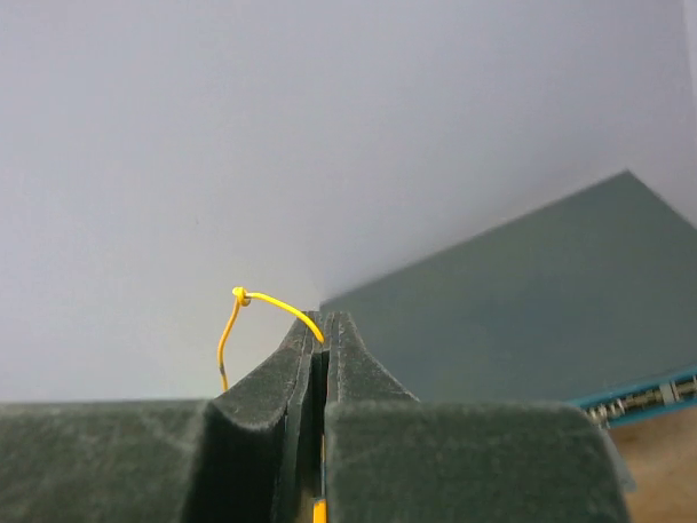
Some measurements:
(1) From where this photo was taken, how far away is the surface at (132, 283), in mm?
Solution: 652 mm.
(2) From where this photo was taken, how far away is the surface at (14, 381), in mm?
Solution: 749 mm.
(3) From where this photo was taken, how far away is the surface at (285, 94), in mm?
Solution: 522 mm.
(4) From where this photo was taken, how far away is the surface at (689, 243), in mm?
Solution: 406 mm.
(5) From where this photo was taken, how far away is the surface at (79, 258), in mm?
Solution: 626 mm.
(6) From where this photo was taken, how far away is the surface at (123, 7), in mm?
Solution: 470 mm.
